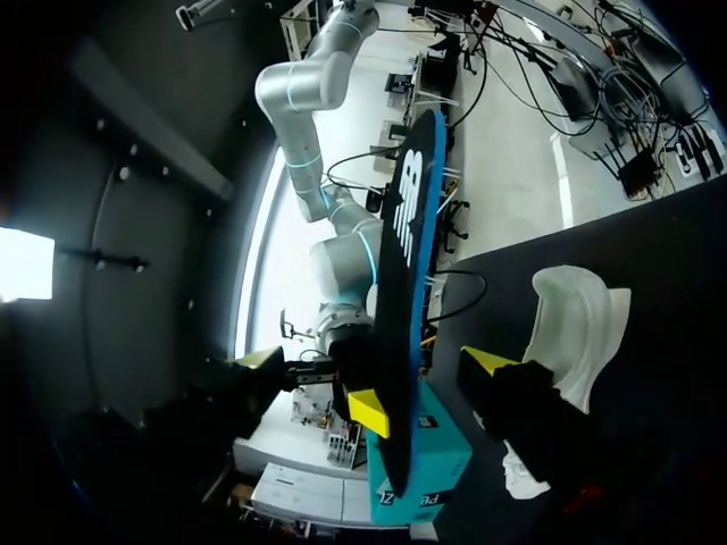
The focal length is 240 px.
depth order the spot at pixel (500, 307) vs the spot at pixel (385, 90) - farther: the spot at pixel (385, 90)
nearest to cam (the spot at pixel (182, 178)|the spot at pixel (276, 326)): the spot at pixel (182, 178)
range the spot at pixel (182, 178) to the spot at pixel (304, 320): 2.5 m
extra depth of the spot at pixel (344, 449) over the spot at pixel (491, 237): 1.1 m
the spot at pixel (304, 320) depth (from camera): 3.3 m
